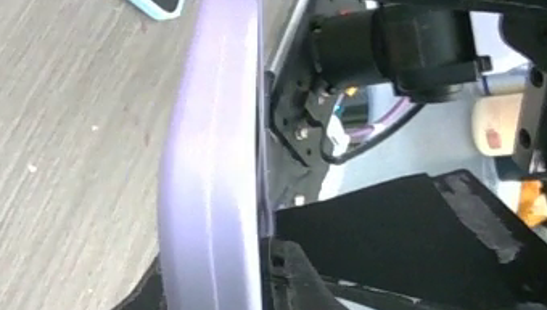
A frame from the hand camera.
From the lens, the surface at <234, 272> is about 0.086 m away.
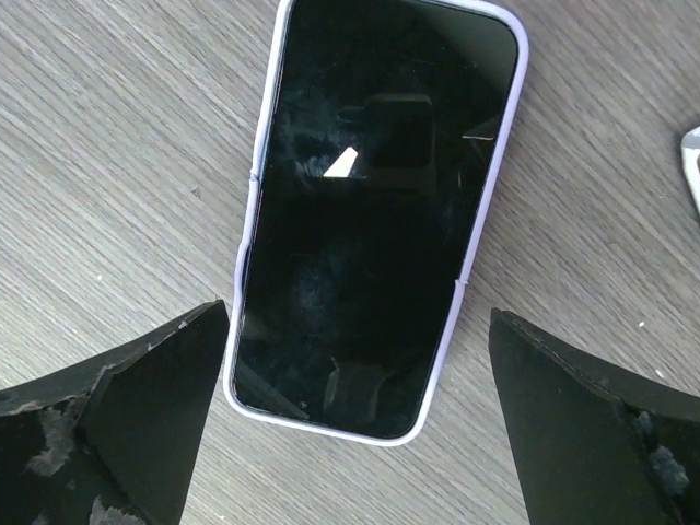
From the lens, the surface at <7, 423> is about 0.061 m away.
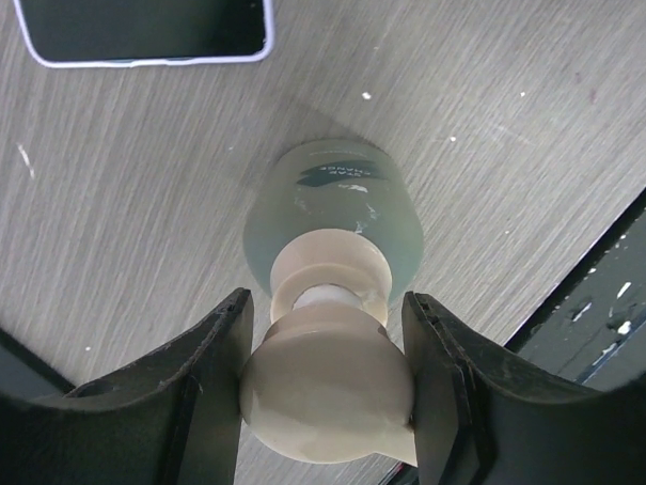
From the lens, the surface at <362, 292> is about 0.147 m away.
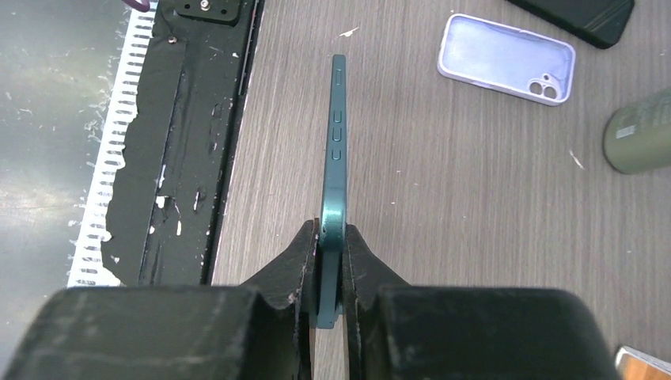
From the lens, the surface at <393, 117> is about 0.376 m away.
